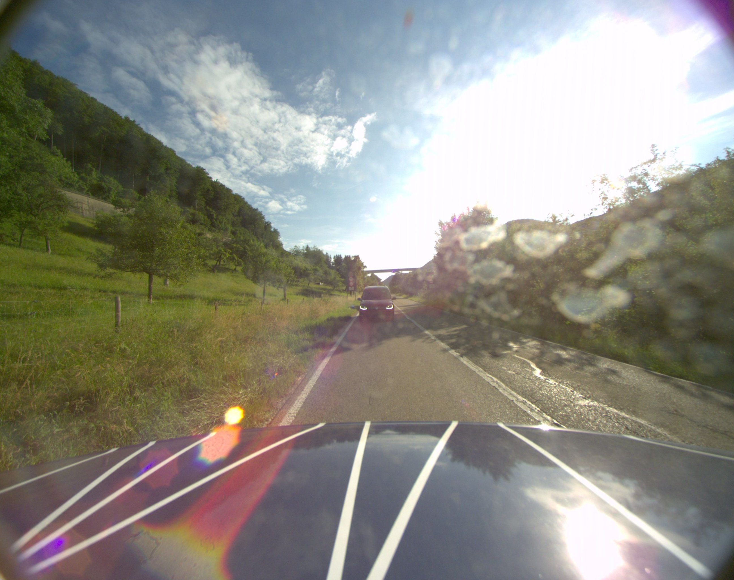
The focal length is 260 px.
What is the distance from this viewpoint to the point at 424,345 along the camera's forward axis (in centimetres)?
761

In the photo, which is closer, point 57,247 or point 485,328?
point 485,328

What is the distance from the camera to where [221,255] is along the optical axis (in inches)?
1526

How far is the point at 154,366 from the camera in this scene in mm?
4210

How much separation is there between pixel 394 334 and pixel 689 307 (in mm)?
7673

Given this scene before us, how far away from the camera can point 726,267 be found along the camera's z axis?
17.0 ft

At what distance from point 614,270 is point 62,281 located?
2737cm

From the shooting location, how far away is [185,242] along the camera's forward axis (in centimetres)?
1289

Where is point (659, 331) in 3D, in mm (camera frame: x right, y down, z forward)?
(6729, 899, 5966)

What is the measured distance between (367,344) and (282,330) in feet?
10.6

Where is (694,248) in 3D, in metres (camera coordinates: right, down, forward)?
(7.03, -0.96, 5.55)

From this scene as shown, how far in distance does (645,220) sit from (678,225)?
1339 mm

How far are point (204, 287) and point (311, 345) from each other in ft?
75.9

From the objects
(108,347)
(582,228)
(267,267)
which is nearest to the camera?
(108,347)

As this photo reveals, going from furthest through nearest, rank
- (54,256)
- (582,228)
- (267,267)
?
(54,256) > (267,267) > (582,228)

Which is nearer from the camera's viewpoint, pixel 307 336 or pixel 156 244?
pixel 307 336

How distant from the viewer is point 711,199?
17.6ft

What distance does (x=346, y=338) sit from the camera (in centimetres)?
906

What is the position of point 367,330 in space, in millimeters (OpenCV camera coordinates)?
(-25, 1552, 10715)

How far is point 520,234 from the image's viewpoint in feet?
46.4

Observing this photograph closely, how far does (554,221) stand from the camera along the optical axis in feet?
47.0

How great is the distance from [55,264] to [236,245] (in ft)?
81.4

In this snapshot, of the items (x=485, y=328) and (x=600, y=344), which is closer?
(x=600, y=344)
